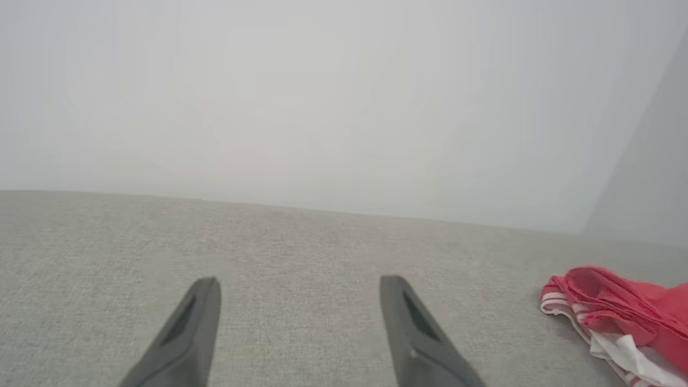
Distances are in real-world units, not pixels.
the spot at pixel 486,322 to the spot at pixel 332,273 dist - 131 millimetres.
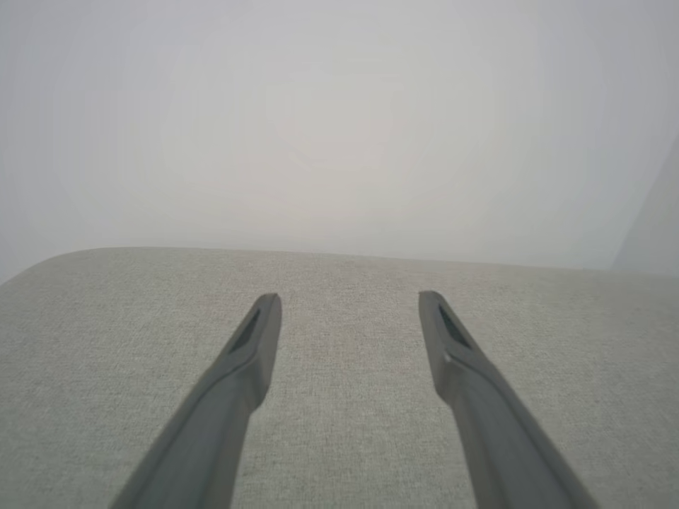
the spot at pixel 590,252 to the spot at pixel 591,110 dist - 300 millimetres.
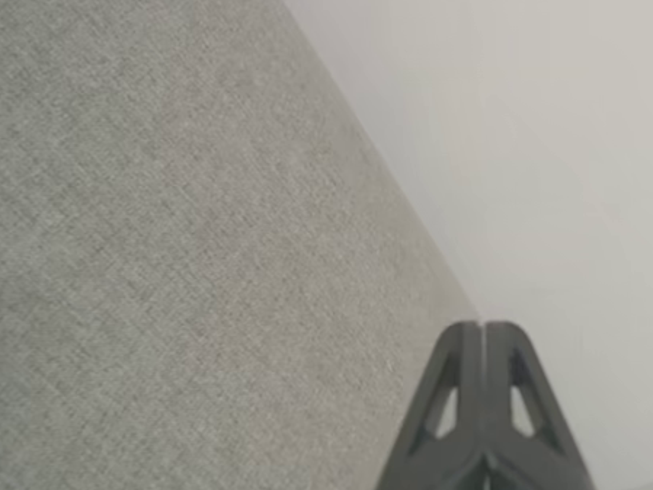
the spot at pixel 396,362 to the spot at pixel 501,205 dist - 366 millimetres.
